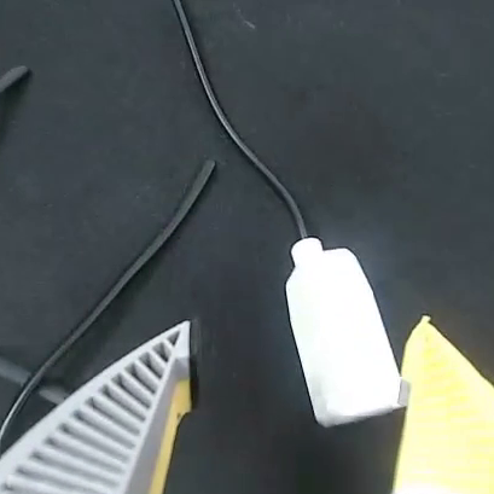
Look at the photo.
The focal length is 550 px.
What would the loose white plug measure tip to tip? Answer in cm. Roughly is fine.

6cm

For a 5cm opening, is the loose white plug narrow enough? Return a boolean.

true

